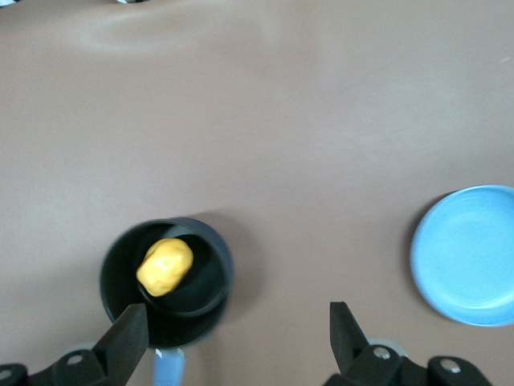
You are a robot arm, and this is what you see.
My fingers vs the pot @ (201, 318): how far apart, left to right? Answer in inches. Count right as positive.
-2.8
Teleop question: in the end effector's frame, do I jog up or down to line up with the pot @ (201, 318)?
down
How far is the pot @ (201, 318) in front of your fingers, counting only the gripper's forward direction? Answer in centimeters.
27.3
